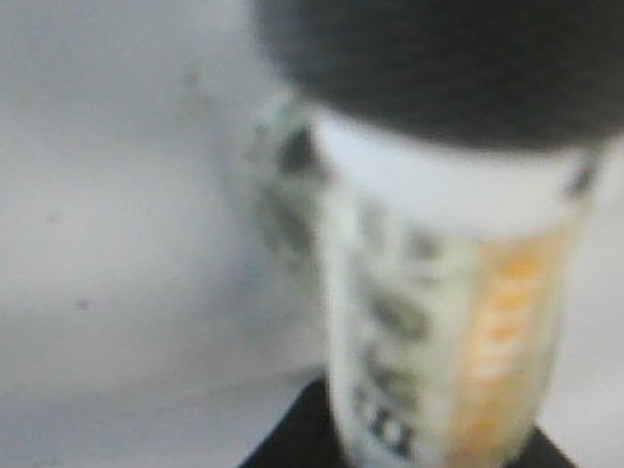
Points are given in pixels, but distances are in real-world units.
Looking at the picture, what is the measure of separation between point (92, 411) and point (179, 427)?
1.8cm

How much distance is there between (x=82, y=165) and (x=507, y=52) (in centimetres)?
9.7

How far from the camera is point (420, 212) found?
7.1cm

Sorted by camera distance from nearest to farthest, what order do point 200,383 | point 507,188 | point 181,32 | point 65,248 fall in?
1. point 507,188
2. point 181,32
3. point 65,248
4. point 200,383

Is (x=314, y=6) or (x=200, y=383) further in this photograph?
(x=200, y=383)

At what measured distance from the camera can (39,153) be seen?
0.485 feet

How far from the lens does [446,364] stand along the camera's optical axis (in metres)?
0.078

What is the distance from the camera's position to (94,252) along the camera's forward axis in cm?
16.0

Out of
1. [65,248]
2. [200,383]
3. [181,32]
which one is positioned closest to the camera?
[181,32]

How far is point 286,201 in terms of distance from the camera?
108 millimetres

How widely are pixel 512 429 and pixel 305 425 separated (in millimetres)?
27

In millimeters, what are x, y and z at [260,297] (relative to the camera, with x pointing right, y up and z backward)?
(-10, -13, -170)

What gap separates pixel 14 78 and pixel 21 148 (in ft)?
0.042

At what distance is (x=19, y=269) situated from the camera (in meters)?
0.160

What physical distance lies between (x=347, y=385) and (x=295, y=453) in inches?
0.62

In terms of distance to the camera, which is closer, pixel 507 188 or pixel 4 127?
pixel 507 188

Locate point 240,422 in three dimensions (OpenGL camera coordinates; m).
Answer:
(-0.016, -0.042, -0.191)

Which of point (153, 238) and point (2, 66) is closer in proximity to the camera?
point (2, 66)

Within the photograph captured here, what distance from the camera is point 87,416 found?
7.26 inches

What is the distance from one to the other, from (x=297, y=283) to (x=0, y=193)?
0.054 meters

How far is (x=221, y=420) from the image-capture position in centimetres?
19.0

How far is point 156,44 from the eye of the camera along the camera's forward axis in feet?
0.449

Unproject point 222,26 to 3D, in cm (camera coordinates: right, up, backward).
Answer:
(-1.3, 3.2, -13.3)
